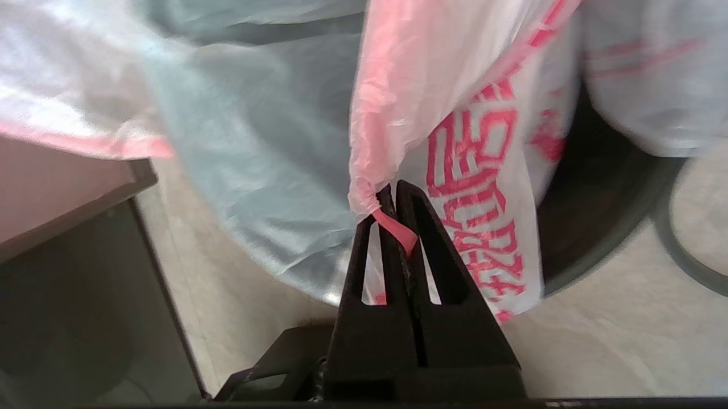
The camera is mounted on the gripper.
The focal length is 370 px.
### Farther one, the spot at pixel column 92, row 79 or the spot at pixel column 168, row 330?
the spot at pixel column 168, row 330

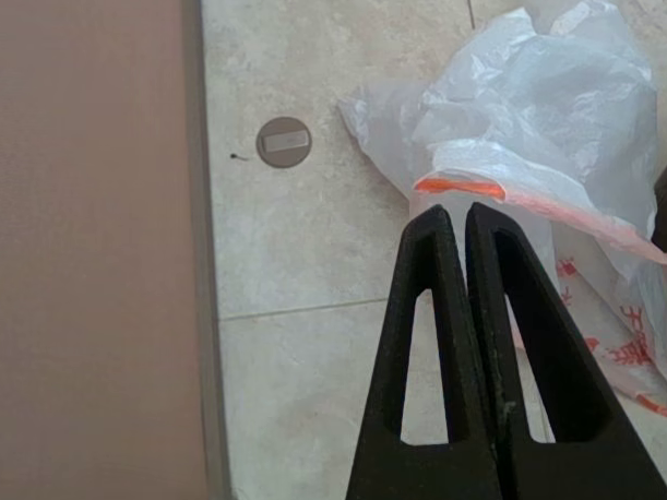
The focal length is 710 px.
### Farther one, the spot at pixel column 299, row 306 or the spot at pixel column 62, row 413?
the spot at pixel column 299, row 306

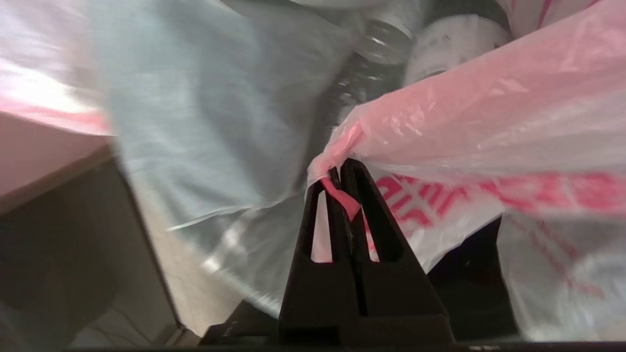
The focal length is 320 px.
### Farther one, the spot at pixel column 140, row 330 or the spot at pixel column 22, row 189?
the spot at pixel column 140, row 330

